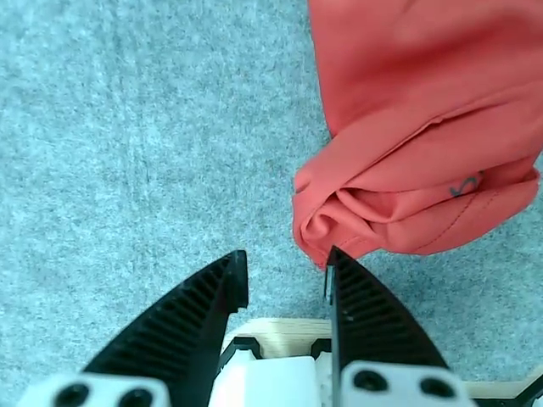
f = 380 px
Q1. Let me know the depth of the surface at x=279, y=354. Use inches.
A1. 10.3

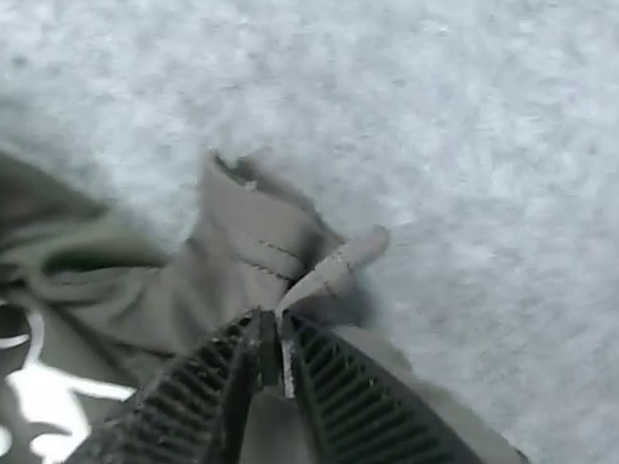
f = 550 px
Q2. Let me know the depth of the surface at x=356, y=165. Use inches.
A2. 7.0

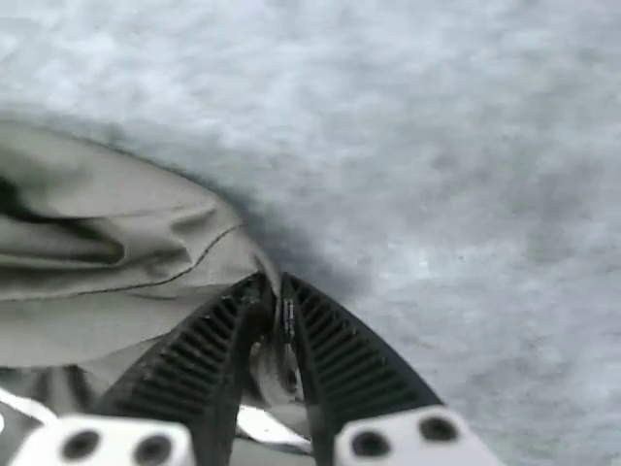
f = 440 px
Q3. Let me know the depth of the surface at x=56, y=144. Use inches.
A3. 4.8

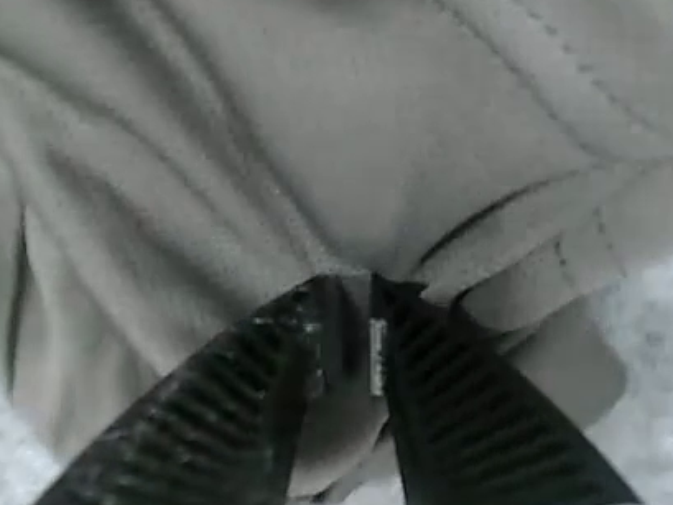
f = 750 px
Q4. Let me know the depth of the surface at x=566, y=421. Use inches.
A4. 3.8

